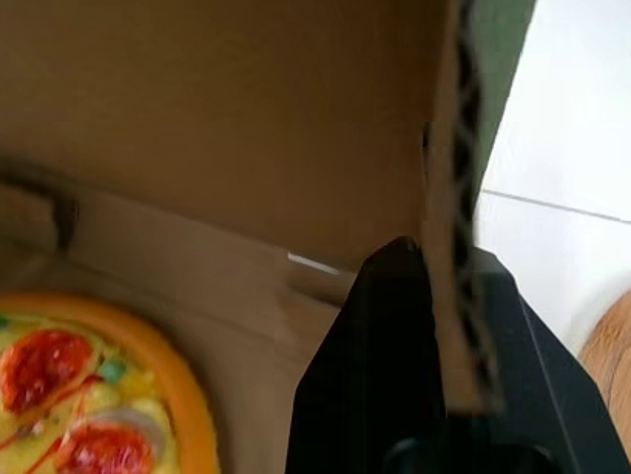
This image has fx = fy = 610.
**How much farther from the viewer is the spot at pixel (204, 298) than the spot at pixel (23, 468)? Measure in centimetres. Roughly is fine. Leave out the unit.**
4

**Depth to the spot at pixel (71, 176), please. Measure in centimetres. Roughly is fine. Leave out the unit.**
24

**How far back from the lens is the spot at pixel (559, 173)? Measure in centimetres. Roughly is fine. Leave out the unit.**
30

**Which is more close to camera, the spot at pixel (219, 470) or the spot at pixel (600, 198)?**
spot at pixel (219, 470)

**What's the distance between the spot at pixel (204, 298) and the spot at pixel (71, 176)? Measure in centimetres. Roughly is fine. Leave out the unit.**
7

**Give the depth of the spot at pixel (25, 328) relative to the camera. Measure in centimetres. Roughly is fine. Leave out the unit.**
23

